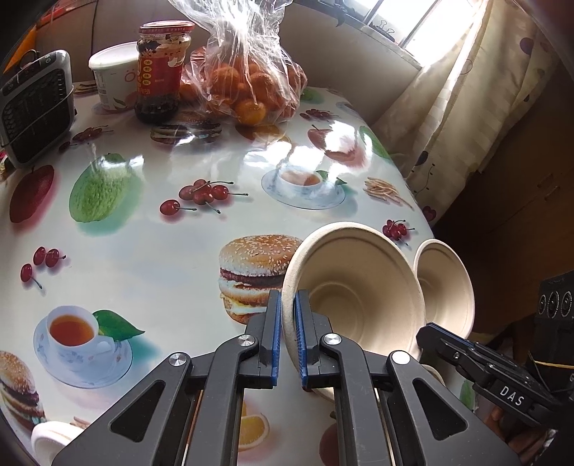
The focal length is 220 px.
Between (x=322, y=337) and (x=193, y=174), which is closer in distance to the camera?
(x=322, y=337)

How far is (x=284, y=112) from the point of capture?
0.915 feet

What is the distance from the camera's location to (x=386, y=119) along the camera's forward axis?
554 millimetres

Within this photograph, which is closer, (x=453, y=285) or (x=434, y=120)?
(x=453, y=285)

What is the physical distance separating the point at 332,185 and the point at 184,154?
18.5 cm

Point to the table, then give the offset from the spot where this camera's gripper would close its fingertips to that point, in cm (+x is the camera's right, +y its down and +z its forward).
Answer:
[125,258], offset (-13.1, -2.0, 1.6)

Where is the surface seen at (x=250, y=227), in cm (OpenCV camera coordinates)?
(-3.3, -1.2, 20.4)

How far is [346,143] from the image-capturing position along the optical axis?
13.38 inches

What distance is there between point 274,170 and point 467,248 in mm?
909

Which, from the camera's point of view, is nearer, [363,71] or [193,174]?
[193,174]

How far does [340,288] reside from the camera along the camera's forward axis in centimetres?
18.2

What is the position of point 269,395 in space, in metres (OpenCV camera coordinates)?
(-0.012, 0.120, 0.141)

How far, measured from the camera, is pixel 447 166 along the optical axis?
1.293 ft

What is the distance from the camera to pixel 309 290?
169mm

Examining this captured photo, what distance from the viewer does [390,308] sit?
6.71 inches

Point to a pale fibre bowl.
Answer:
(358, 286)

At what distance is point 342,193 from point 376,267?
0.431 ft

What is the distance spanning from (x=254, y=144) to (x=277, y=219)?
0.369ft

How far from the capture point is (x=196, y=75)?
228 mm
